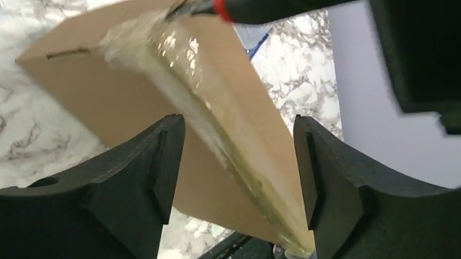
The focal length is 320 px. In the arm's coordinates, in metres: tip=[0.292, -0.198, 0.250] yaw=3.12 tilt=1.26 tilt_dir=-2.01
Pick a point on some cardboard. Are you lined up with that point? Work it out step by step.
Cardboard: pixel (116, 102)
Where the gripper would land if it went straight down: (238, 122)
Offset right in the picture ≈ 0.011 m, ignoring height (the point only appears left of the landing spot because of the viewpoint)
Offset up in the picture ≈ 0.021 m
Picture right, in the arm's axes = (cos(yaw), sin(yaw)) = (cos(3.12), sin(3.12)) = (-1.000, 0.022)
Picture up, in the arm's axes = (-sin(yaw), cos(yaw)) = (-0.022, -1.000)
Move = offset right × picture right + offset up × picture up = 0.011 × (-1.000, 0.022) + 0.021 × (-0.022, -1.000) = (-0.011, -0.021) m
New position = tip + move = (0.292, -0.198) + (-0.011, -0.021) = (0.281, -0.219) m
Distance to move = √((-0.011)² + (-0.021)²) = 0.024 m
Lined up (within 0.02 m)? 0.024 ≥ 0.02, so no
